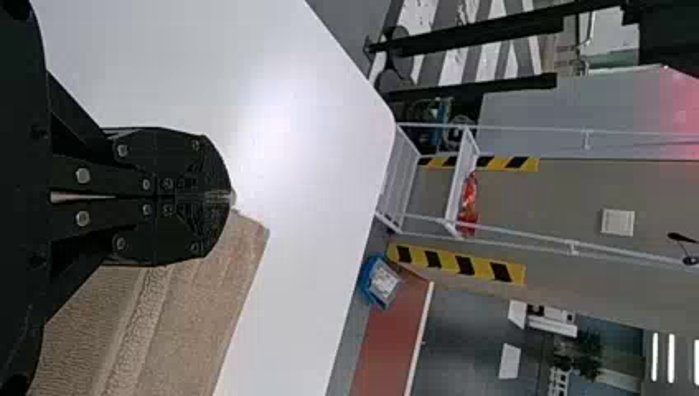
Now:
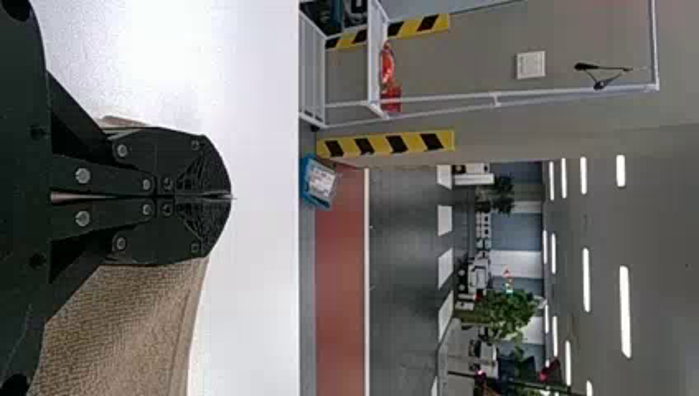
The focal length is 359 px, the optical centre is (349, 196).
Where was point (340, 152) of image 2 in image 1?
[408, 259]
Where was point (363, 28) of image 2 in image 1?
[454, 155]
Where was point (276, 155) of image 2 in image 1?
[344, 252]
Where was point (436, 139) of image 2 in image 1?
[505, 271]
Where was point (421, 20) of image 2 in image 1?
[510, 158]
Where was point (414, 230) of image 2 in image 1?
[471, 362]
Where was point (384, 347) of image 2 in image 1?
out of view
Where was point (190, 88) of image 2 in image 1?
[303, 198]
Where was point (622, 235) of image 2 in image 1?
out of view
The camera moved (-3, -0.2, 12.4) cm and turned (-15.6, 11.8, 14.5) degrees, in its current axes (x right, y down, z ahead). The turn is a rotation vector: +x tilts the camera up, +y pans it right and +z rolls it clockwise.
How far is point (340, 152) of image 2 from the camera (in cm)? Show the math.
Same point in image 1: (408, 259)
Lens distortion: small
Without the rotation = (408, 259) rotated by (15.6, -11.8, -14.5) degrees = (335, 154)
Shift in x = 335 - 340 = -5 px, too small to triangulate
Depth ≈ 209.5 cm
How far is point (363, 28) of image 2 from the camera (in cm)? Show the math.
Same point in image 1: (454, 155)
Lens distortion: small
Without the rotation = (454, 155) rotated by (15.6, -11.8, -14.5) degrees = (356, 37)
Shift in y = 37 - 28 = 9 px, too small to triangulate
Depth ≈ 201.1 cm
